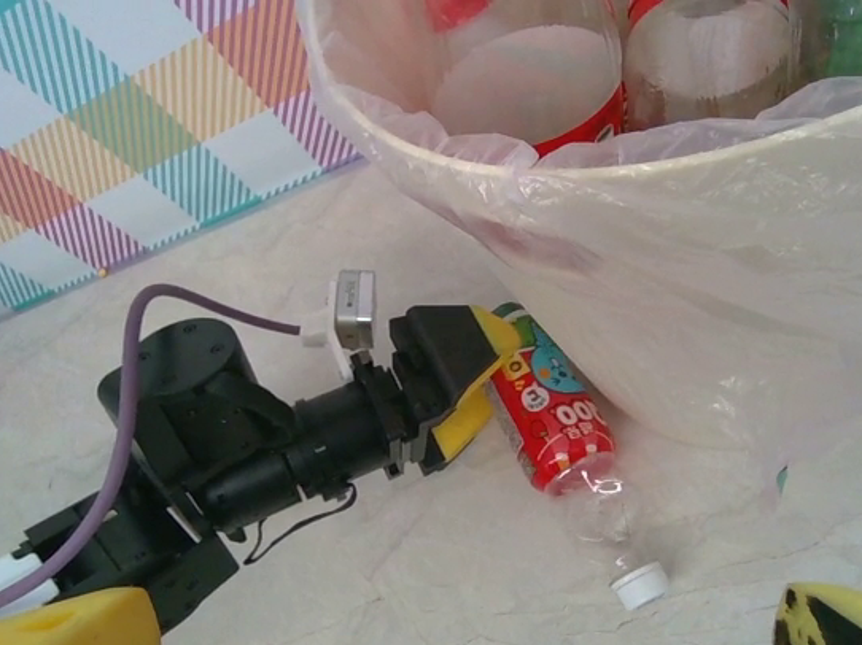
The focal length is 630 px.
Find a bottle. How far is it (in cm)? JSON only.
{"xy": [530, 70], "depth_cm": 24.4}
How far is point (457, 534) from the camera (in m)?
0.447
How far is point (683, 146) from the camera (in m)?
0.135
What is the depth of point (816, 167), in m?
0.128
